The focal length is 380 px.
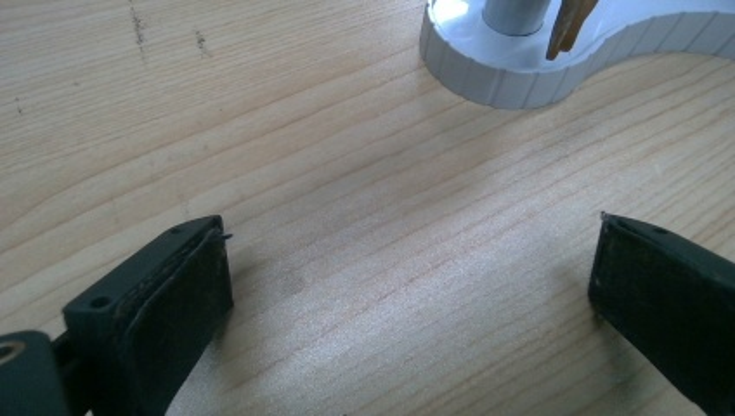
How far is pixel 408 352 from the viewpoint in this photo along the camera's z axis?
9.1 cm

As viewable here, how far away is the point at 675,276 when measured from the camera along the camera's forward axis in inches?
2.49

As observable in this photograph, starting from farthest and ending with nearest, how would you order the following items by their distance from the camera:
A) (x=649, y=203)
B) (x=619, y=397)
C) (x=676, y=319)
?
(x=649, y=203) > (x=619, y=397) > (x=676, y=319)

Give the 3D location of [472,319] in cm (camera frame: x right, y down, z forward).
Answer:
(2.6, 2.8, 9.4)

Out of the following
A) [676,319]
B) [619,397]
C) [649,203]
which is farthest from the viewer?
[649,203]

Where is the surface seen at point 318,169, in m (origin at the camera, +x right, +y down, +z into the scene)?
(-0.015, -0.012, 0.115)

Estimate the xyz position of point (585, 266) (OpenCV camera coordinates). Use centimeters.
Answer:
(5.8, 1.5, 10.0)

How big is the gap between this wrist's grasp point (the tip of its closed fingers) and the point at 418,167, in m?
0.021

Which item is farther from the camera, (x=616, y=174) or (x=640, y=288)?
(x=616, y=174)

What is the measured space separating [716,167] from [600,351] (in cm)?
7.1

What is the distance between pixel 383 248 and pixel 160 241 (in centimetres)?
5.4

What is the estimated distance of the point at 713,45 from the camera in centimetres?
13.1

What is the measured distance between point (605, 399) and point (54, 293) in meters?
0.139

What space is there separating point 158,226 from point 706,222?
155 mm

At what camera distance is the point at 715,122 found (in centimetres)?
12.0

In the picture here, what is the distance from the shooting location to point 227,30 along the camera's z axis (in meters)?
0.143

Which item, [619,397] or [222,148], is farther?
[222,148]

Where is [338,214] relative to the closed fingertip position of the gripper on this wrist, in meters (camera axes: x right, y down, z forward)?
(-0.018, -0.006, -0.006)

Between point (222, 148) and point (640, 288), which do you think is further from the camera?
point (222, 148)

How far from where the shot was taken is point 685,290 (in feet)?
0.202

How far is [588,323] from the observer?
3.68 inches

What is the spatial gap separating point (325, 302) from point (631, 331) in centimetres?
6.7

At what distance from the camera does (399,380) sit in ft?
0.290

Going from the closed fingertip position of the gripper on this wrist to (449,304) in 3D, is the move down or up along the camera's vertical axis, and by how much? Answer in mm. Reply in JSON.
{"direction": "down", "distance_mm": 17}

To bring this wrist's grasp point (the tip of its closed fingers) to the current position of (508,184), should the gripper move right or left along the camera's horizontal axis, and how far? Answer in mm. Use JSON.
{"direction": "right", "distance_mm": 32}

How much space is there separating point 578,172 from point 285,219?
88 mm

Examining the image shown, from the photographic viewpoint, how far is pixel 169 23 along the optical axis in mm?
145
